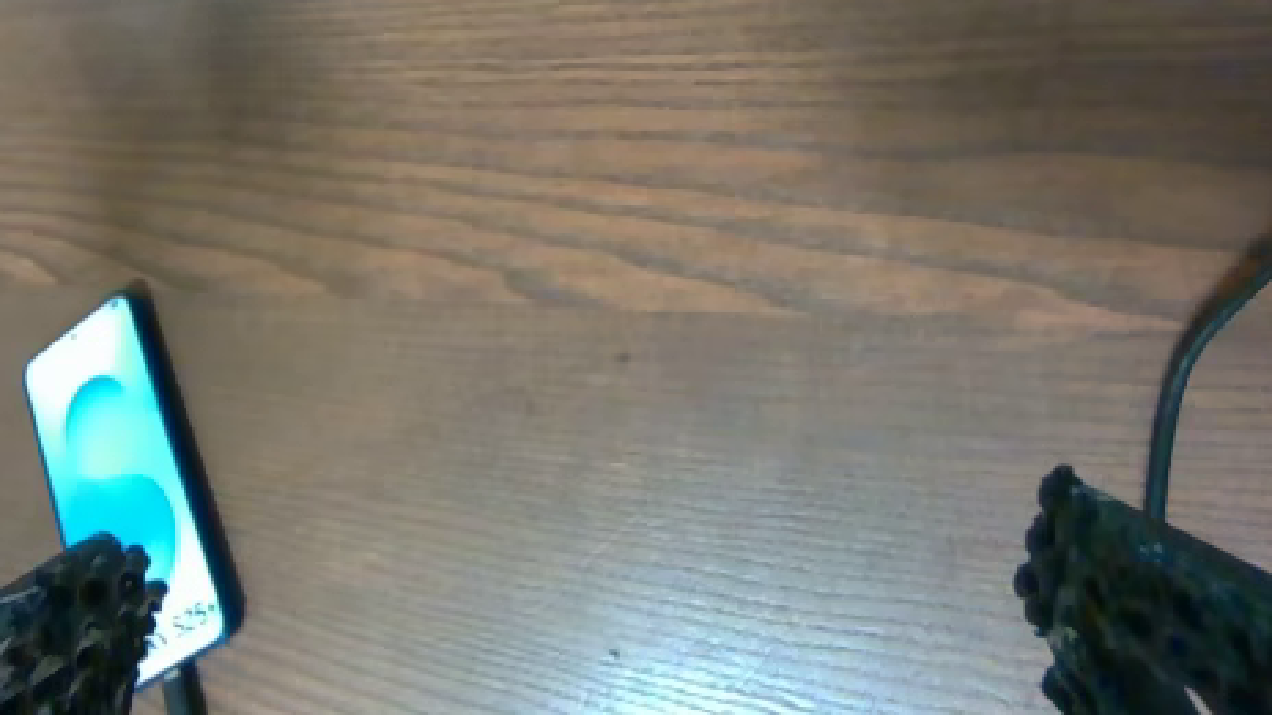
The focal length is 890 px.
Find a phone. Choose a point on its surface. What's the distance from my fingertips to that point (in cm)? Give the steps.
Where the fingertips would meet: pixel (549, 587), depth ~ 9.5 cm
Phone: pixel (124, 469), depth ~ 37.1 cm
Ahead = object depth - fingertip depth = 37.1 - 9.5 = 27.6 cm
Right of the fingertips ~ -17.9 cm
Down from the fingertips ~ 5.3 cm
Total distance = sqrt(ahead**2 + right**2 + down**2) = sqrt(27.6**2 + (-17.9)**2 + 5.3**2) = 33.3 cm
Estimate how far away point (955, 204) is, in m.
0.270
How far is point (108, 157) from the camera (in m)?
0.424
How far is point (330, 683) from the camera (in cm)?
32.5
